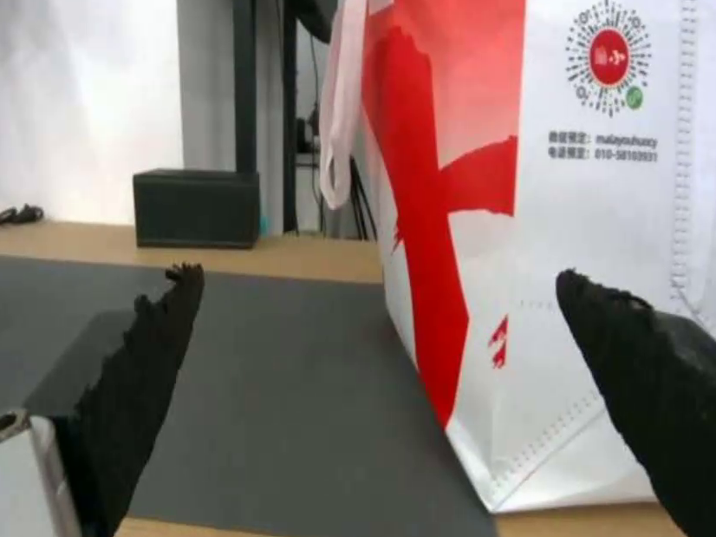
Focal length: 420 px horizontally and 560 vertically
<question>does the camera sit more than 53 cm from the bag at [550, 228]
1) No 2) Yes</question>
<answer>1)</answer>
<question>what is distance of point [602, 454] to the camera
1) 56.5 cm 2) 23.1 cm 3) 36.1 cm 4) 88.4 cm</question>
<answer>2)</answer>
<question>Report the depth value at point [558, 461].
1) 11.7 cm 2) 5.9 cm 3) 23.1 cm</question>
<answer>3)</answer>
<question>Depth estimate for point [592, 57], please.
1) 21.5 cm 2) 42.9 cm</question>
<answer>1)</answer>
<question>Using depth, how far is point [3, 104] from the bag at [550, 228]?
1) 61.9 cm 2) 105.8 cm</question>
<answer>2)</answer>
